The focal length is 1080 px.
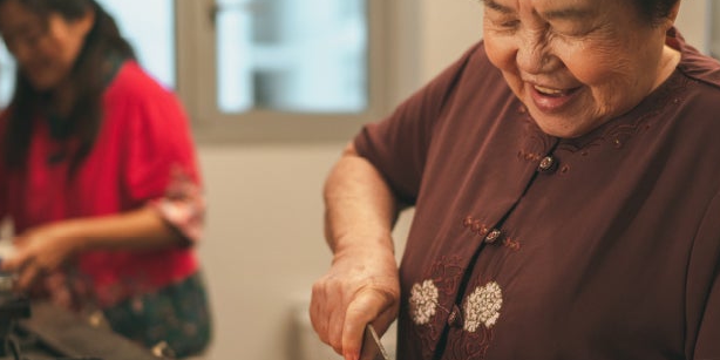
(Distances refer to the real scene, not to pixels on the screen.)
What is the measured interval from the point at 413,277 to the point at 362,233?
4.3 inches

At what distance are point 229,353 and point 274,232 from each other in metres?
0.41

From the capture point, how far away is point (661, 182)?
110cm

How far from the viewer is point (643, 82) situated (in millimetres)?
1132

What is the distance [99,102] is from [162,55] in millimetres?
961

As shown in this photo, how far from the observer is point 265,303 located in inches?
136

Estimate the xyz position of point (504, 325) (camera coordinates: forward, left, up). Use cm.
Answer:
(114, -15, -16)

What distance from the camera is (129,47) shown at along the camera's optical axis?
2.54 metres

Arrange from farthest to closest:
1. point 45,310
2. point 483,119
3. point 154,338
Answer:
point 154,338 → point 45,310 → point 483,119

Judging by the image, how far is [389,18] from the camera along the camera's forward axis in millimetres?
3699

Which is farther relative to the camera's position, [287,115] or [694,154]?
[287,115]

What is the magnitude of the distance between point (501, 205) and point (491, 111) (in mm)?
171

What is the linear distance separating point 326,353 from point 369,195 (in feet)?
6.31

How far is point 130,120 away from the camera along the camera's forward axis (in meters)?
2.41

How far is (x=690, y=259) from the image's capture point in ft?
3.46

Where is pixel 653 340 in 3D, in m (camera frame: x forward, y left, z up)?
(1.08, -0.30, -0.16)

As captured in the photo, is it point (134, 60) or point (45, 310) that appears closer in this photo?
point (45, 310)

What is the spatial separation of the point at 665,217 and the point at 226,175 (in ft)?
7.91

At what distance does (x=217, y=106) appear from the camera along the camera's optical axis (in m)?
3.41

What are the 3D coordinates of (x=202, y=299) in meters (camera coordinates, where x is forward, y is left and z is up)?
(2.56, 0.37, -0.28)

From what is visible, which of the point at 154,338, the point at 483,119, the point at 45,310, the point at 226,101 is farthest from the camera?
the point at 226,101

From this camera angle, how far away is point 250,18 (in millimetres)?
3495

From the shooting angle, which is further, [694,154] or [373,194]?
[373,194]
